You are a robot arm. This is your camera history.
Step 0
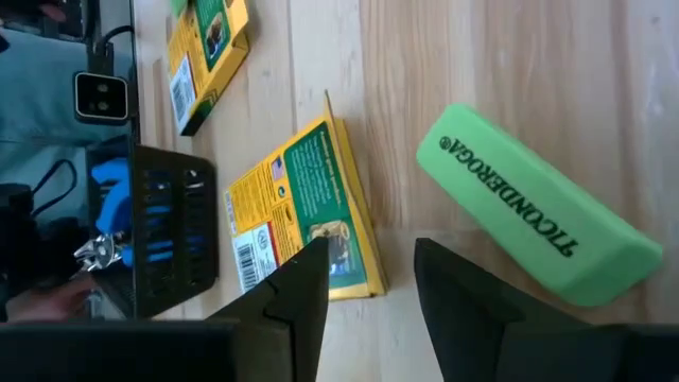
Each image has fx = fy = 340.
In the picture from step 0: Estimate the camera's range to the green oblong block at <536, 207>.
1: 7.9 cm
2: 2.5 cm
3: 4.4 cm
1
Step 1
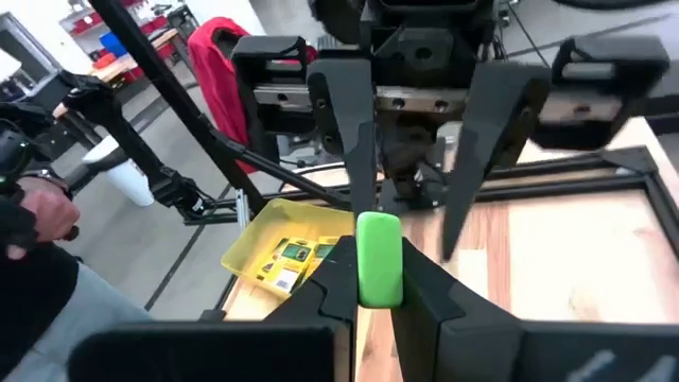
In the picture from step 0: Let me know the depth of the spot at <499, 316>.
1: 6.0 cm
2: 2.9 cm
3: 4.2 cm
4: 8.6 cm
1
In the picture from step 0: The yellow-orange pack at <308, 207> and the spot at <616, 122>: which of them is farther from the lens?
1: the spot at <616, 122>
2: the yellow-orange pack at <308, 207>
2
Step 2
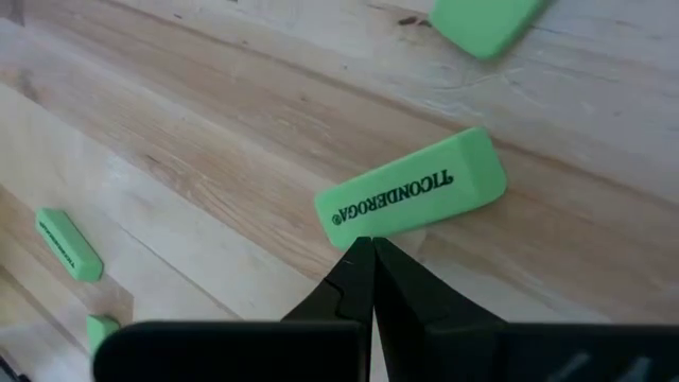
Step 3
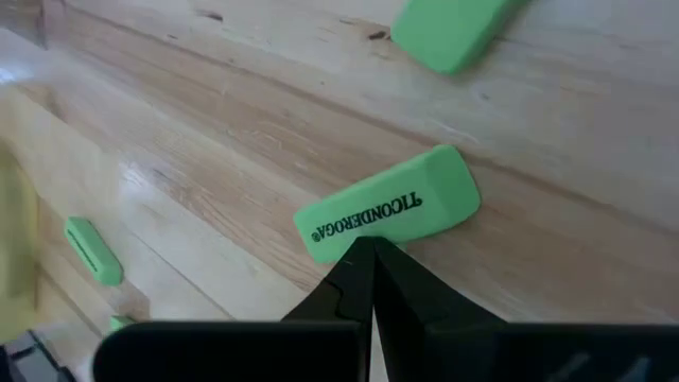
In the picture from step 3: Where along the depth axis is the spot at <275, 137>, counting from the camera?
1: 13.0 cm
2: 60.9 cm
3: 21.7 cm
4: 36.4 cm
1
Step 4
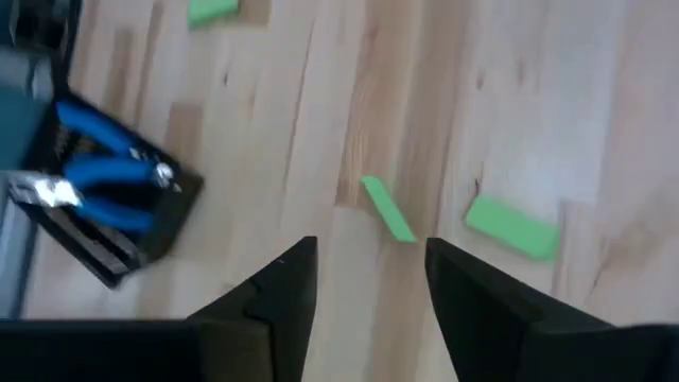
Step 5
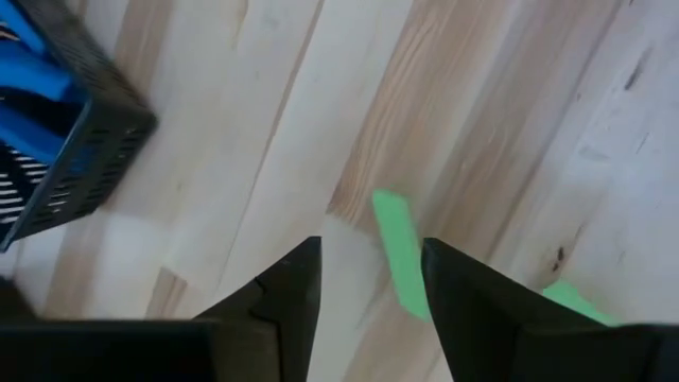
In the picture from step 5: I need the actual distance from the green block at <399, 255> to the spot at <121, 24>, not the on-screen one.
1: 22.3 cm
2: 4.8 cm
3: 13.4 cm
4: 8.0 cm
1
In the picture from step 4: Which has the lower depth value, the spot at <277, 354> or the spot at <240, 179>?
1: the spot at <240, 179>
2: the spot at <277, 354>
2
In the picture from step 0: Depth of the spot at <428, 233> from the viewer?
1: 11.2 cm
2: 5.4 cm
1
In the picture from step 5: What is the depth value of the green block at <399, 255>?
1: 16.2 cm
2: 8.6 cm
1
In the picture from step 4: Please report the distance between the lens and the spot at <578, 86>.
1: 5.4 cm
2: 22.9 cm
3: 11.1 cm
2
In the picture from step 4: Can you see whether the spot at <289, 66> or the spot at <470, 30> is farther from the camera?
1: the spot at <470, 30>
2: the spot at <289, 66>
2
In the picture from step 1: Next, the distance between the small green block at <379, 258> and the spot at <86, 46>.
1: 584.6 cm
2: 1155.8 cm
1
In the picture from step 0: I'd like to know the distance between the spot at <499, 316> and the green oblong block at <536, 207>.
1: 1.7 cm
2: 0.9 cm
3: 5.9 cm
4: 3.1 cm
4
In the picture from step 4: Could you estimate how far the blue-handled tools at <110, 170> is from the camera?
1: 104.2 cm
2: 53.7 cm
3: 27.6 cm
3
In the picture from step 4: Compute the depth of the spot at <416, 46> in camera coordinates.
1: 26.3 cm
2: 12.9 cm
1
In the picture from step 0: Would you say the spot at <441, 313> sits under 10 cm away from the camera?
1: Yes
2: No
1
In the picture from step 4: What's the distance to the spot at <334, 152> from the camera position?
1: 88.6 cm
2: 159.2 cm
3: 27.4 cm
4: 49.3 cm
3
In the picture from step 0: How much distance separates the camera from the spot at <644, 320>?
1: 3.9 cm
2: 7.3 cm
2
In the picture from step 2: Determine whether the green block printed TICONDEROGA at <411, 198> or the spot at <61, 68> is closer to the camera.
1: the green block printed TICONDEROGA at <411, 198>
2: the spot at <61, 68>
1
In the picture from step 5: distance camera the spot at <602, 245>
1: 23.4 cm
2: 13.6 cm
2
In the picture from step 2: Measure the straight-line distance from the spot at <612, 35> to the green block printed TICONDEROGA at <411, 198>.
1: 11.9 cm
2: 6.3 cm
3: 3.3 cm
2
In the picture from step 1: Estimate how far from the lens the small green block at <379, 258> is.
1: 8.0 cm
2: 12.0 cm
1
